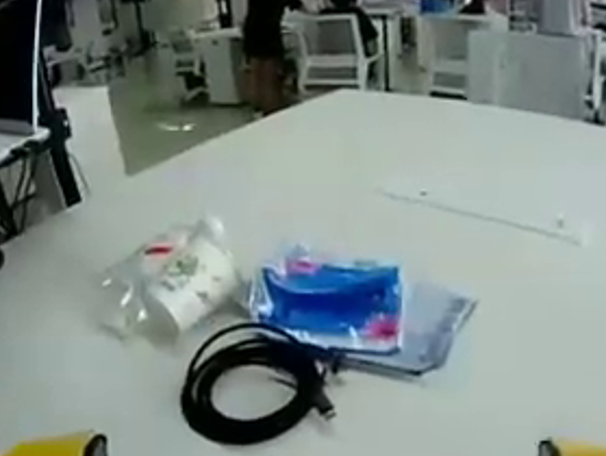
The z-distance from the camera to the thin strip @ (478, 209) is 0.588 meters.
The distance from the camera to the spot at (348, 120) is 1.014 meters.
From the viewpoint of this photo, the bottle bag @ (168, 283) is 0.403 meters away.
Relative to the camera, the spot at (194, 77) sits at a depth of 4.661 meters.
